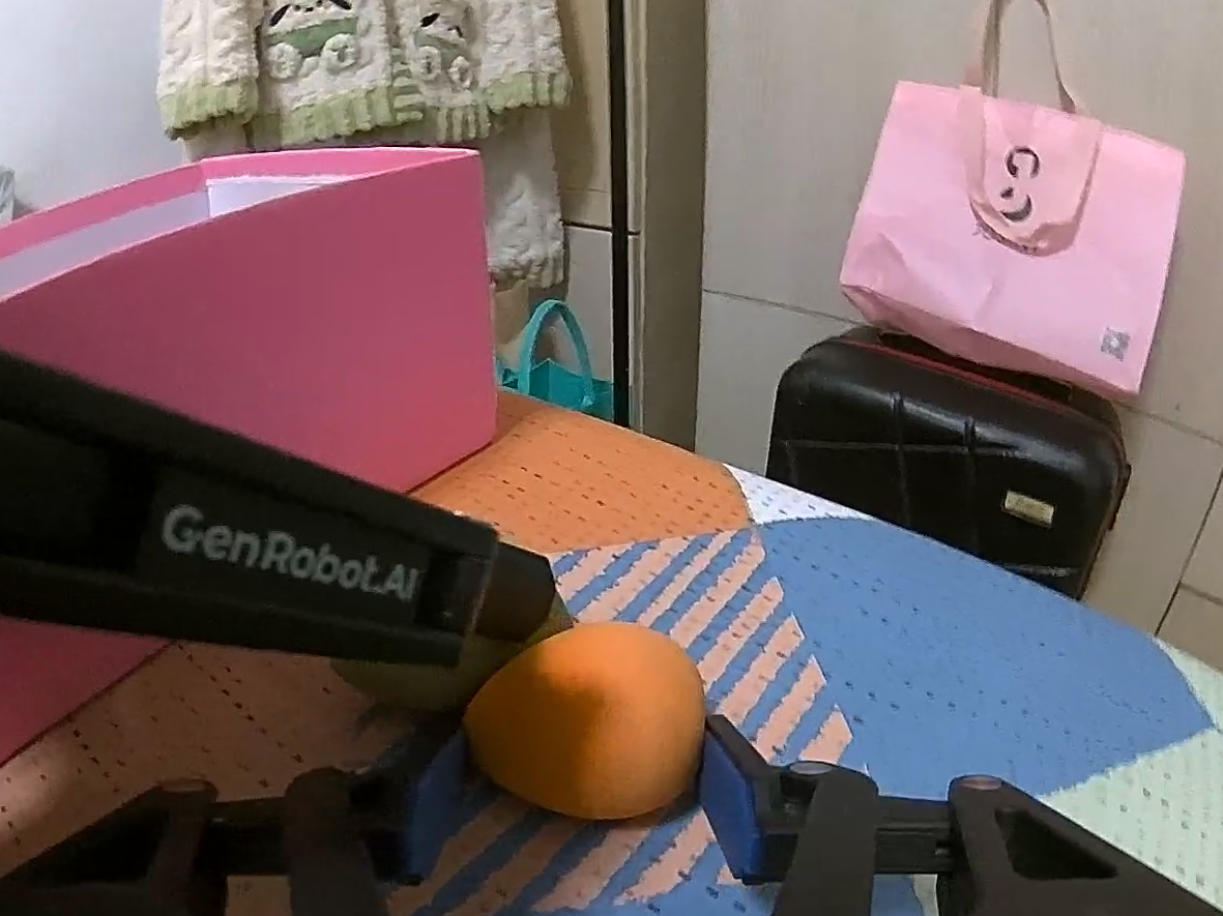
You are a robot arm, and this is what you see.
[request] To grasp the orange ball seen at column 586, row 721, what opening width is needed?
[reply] The estimated width of the orange ball seen at column 586, row 721 is 5 centimeters.
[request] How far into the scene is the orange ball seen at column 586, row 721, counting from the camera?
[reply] Seen from the camera, the orange ball seen at column 586, row 721 lies at a depth of 14 centimeters.
